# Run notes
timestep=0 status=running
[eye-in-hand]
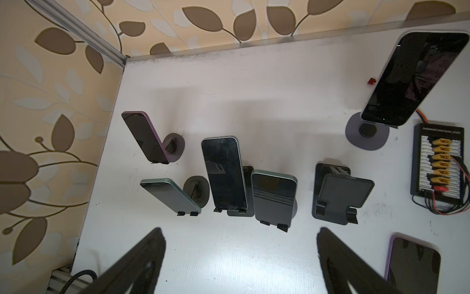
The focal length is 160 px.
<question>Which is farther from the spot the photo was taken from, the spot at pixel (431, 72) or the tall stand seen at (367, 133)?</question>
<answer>tall stand seen at (367, 133)</answer>
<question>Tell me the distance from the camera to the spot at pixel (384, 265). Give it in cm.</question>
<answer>31.7</answer>
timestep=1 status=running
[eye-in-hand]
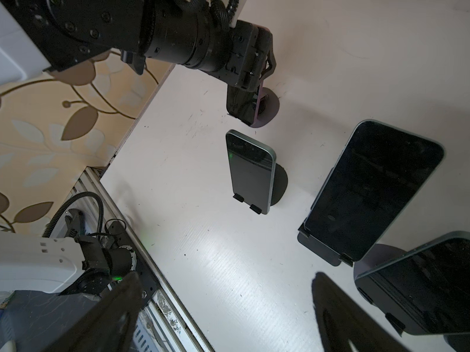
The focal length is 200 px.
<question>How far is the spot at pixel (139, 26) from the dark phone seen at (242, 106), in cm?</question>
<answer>23.4</answer>
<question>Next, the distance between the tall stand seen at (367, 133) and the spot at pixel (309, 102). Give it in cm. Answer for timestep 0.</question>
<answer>14.4</answer>
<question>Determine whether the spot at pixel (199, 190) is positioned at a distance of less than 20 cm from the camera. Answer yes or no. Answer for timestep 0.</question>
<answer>no</answer>
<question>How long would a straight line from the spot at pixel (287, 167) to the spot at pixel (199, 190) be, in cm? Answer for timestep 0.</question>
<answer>23.9</answer>
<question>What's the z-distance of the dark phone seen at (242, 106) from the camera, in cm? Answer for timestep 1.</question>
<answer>36.5</answer>
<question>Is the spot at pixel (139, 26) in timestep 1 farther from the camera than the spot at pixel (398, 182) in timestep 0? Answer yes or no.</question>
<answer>no</answer>
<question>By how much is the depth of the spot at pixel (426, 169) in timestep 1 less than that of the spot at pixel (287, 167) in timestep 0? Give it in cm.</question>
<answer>22.3</answer>
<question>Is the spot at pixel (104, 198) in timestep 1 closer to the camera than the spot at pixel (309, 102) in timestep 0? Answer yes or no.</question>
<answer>no</answer>
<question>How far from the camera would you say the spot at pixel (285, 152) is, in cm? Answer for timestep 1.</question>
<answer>38.2</answer>
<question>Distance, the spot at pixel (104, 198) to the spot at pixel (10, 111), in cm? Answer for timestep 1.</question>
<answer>25.6</answer>
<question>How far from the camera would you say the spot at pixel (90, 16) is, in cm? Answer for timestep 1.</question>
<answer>12.7</answer>
